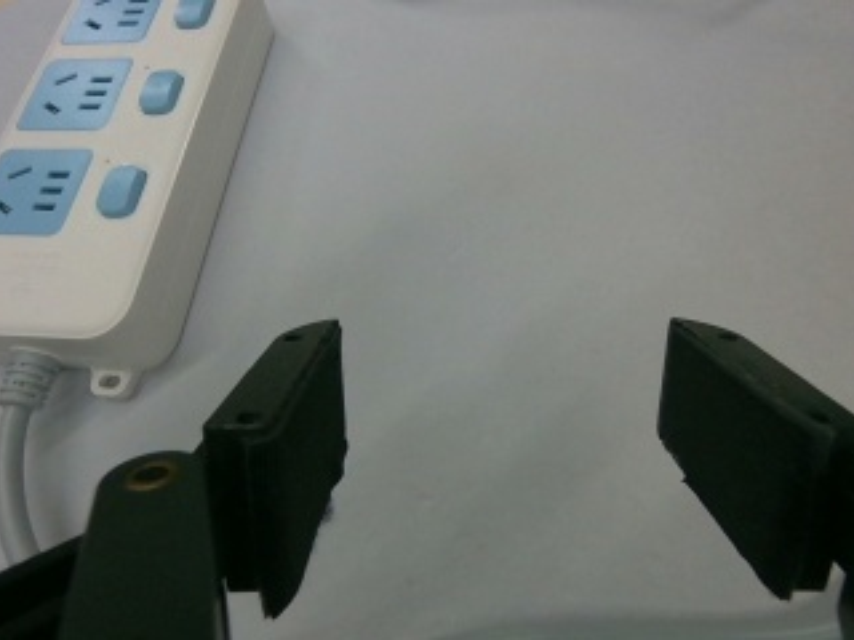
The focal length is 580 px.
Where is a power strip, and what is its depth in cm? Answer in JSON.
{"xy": [92, 161], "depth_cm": 18.9}
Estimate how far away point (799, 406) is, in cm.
7.3
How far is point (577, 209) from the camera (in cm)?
20.0
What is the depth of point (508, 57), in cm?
23.4
